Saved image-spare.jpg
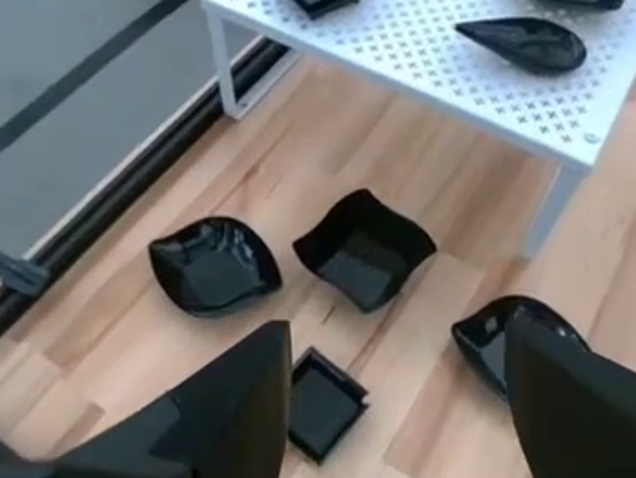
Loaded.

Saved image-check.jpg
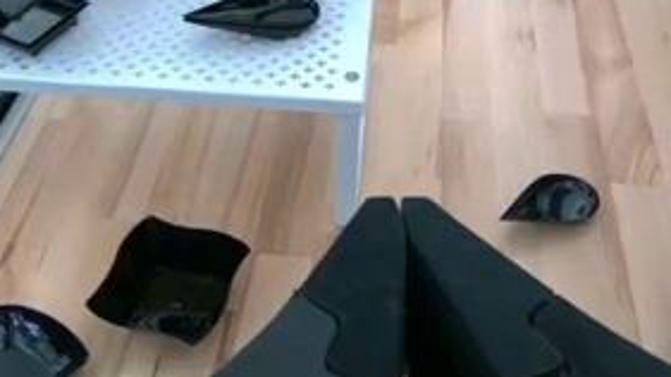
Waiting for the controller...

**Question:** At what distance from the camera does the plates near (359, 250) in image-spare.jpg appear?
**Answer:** 474 mm

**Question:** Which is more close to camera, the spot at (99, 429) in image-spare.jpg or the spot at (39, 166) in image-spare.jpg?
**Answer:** the spot at (99, 429) in image-spare.jpg

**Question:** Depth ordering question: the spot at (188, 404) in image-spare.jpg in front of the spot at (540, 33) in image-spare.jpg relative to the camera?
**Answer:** yes

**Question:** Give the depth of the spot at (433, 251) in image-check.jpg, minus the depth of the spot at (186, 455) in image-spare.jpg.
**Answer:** 28 mm

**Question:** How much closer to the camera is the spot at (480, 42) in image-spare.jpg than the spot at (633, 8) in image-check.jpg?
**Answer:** 393 mm

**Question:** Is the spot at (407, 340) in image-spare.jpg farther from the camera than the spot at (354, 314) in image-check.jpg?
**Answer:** yes

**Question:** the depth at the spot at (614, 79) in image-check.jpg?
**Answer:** 720 mm

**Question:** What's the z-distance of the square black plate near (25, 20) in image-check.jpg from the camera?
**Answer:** 522 mm

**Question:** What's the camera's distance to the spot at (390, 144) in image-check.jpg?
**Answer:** 658 mm

